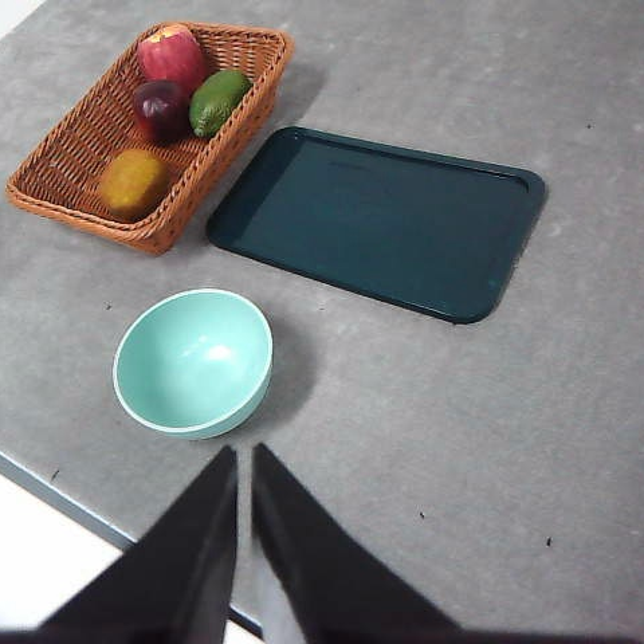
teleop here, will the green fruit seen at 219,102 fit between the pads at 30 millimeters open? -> No
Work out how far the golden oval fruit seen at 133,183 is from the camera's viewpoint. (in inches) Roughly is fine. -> 22 inches
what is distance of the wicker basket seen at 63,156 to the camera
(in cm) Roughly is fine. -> 63 centimeters
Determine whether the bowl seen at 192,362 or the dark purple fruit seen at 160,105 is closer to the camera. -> The bowl
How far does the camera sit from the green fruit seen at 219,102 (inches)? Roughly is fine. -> 23 inches
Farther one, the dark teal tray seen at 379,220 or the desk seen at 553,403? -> The dark teal tray
